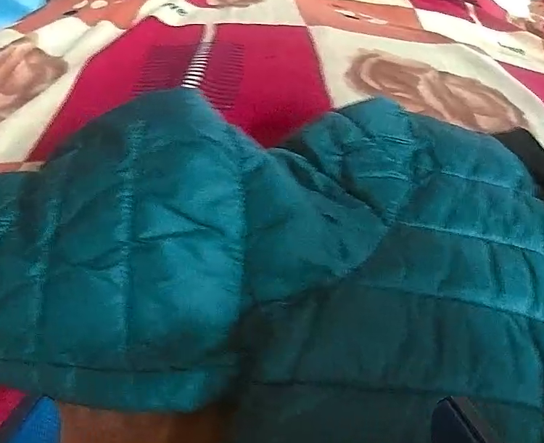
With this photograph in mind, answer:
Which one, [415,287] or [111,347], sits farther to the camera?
[415,287]

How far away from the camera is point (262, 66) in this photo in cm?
44.8

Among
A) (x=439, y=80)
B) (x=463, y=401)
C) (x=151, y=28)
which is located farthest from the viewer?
(x=151, y=28)

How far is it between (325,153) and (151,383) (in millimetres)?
173

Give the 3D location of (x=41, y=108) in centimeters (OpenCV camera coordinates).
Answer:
(-21.9, -11.5, 38.2)

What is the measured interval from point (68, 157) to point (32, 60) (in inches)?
13.15

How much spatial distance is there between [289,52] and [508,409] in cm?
42.6

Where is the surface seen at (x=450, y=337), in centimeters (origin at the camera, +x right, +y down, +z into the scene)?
(8.0, 4.9, 18.3)

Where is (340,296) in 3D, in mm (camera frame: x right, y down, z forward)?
(31, 33, 196)

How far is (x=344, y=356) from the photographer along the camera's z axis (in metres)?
0.17

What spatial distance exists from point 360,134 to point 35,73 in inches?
15.26

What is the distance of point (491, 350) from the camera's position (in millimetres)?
179

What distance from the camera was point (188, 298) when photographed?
18.8 cm

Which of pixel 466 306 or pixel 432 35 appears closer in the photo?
pixel 466 306

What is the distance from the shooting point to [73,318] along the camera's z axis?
17.9cm

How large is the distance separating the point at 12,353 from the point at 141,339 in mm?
64

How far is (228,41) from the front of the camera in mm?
501

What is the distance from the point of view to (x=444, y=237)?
0.752 feet

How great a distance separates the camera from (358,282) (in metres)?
0.20

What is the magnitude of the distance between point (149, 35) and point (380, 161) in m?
0.39

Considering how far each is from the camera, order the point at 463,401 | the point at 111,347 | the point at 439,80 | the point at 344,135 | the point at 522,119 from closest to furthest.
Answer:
the point at 463,401
the point at 111,347
the point at 344,135
the point at 522,119
the point at 439,80

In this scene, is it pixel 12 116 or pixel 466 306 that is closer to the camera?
pixel 466 306

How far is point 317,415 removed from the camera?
6.22 inches
